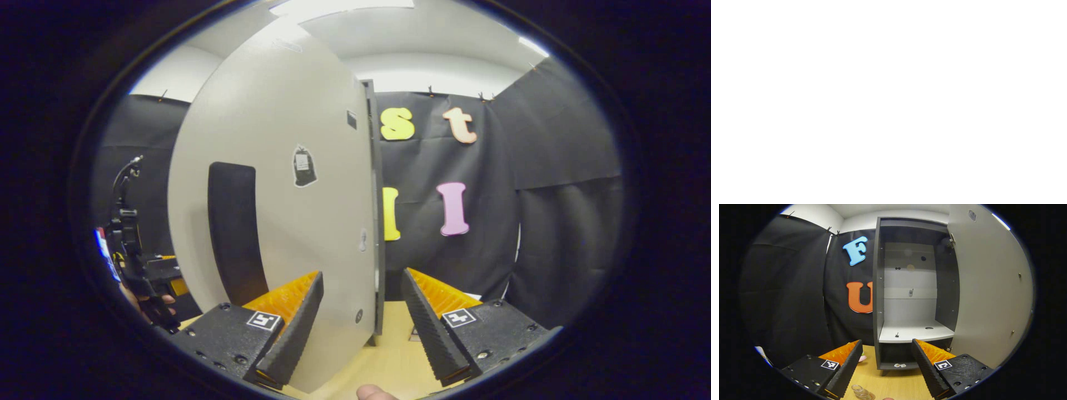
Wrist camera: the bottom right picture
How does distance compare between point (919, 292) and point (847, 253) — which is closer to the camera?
point (919, 292)

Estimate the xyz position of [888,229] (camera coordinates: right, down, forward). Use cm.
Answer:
(-1.9, -38.3, 35.1)

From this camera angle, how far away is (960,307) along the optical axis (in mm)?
333

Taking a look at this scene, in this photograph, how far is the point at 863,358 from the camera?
0.48 metres

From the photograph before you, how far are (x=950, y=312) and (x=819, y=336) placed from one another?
1.03m

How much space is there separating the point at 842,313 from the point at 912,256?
76.0 centimetres

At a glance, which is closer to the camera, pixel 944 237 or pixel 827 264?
pixel 944 237

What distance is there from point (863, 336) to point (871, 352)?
0.21m

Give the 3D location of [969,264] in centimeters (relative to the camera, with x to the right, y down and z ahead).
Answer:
(27.7, -14.8, 25.6)

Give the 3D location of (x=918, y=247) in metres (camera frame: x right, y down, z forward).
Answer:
(0.165, -0.394, 0.544)

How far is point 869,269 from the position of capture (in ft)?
2.52

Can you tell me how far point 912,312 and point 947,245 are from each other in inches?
19.03

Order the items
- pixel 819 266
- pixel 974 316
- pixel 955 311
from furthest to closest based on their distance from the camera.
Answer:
pixel 819 266 > pixel 955 311 > pixel 974 316

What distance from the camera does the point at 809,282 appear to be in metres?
0.62

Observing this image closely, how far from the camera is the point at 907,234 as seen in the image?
0.41m

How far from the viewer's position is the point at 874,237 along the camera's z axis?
765 millimetres

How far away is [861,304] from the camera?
78.2cm

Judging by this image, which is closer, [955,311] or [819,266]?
[955,311]

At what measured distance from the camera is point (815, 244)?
57.8 centimetres

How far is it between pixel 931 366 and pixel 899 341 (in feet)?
0.92

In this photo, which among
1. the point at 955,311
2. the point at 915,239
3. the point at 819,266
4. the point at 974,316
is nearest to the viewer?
the point at 974,316

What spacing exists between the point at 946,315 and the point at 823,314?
96.8 cm

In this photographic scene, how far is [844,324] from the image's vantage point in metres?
0.81
